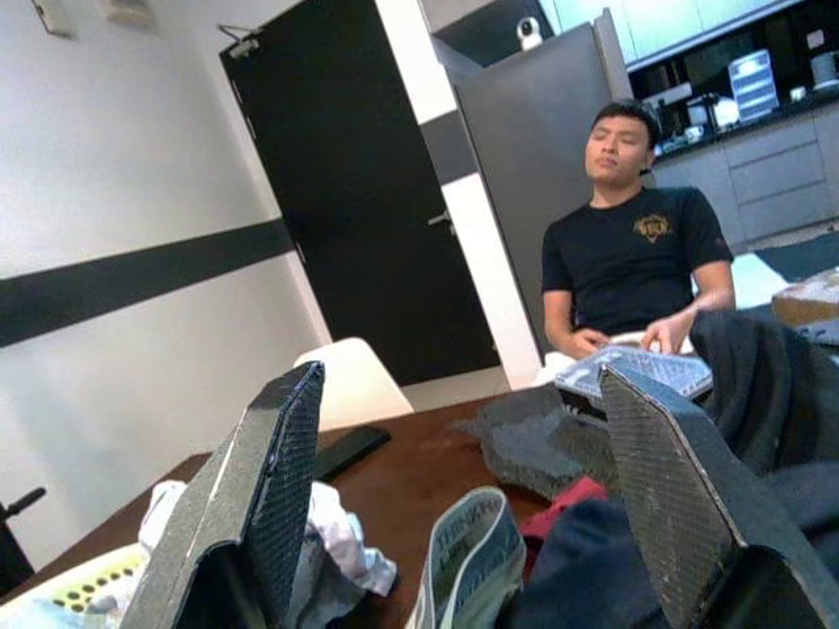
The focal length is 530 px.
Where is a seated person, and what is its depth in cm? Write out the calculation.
Position in the image: (635, 270)
Edge pixels: (544, 233), (718, 222)
Size in pixels = √((718 - 544)² + (233 - 222)²) = 174 px
Actual size ≈ 39.9 cm
Distance from the camera = focal length × actual size / size in pixels = 530 × 39.9 / 174 = 121.5 cm
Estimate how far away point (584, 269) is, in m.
1.298
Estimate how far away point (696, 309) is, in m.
1.079
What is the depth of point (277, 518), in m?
0.077
